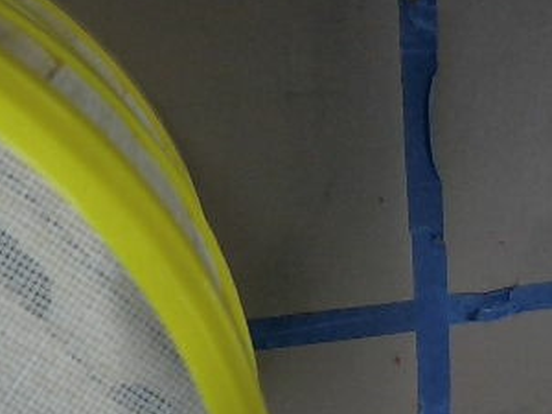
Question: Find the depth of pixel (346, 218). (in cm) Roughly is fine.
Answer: Approximately 25cm

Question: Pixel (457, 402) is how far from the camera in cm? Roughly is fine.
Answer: Approximately 27cm

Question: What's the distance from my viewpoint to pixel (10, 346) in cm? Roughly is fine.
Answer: Approximately 15cm

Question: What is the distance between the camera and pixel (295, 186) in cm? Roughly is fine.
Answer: Approximately 24cm

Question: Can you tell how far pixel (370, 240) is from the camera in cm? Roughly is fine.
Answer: Approximately 25cm

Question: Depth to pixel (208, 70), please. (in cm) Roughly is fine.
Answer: Approximately 23cm

